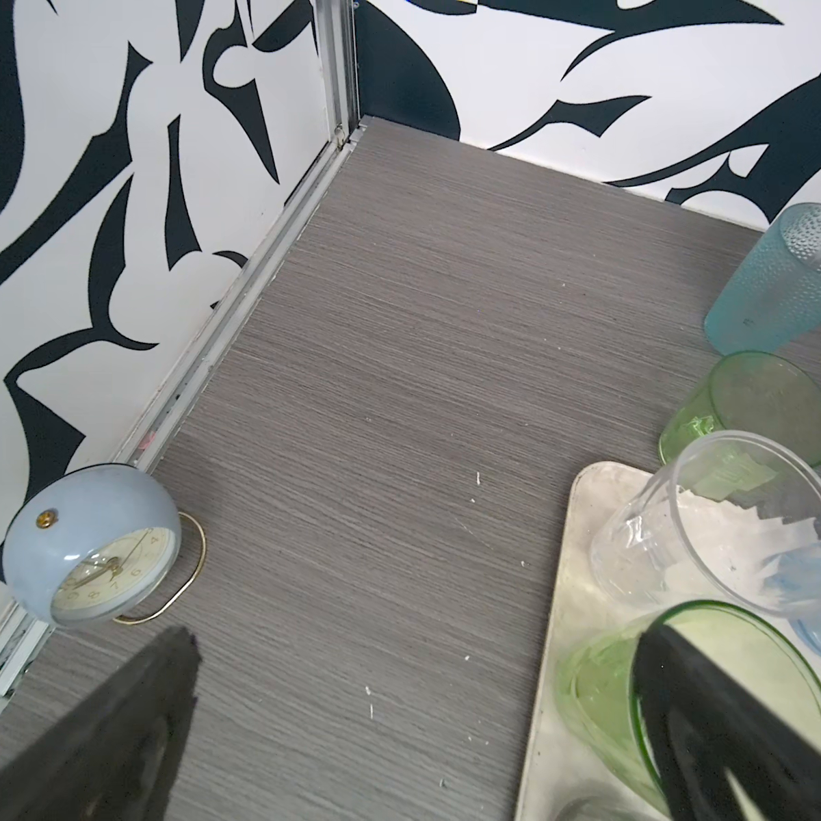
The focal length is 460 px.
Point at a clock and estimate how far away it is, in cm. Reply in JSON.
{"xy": [92, 540], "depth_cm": 24.9}
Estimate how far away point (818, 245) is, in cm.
37.1
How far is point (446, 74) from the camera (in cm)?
50.2
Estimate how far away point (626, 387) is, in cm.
41.0
